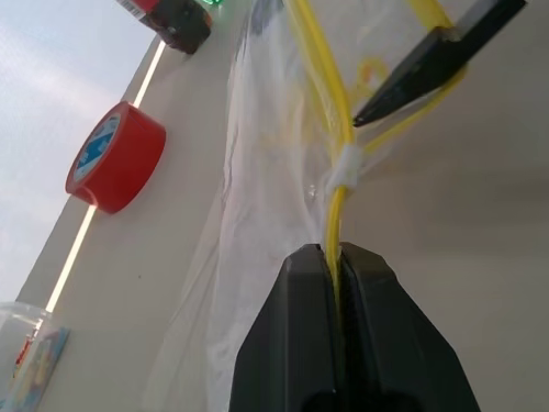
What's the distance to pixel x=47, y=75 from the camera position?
Looks like 27.6 inches.
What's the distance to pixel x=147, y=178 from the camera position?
Looks like 16.3 inches.
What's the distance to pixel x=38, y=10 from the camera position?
Looks like 27.4 inches.
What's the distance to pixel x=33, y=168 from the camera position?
Looks like 27.1 inches.
